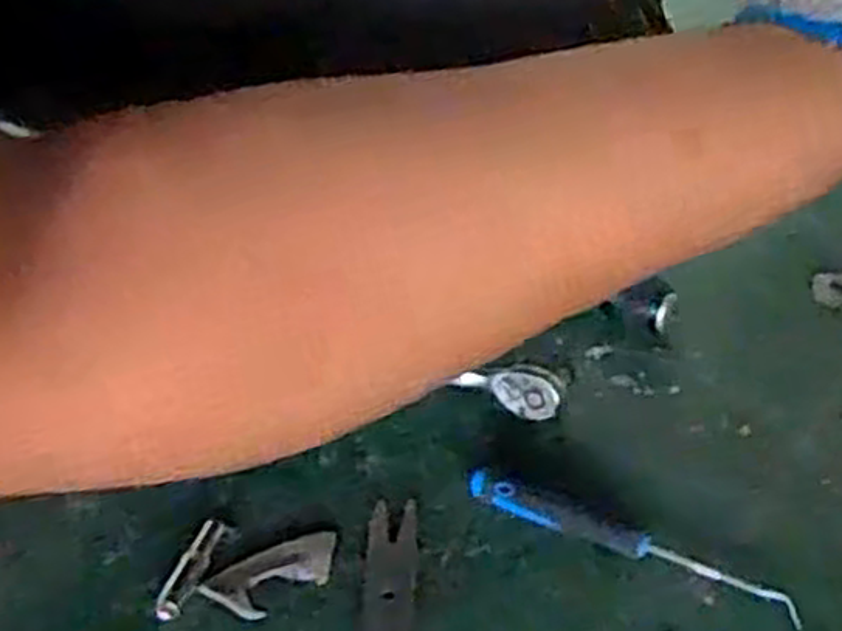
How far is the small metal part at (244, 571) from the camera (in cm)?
48.6
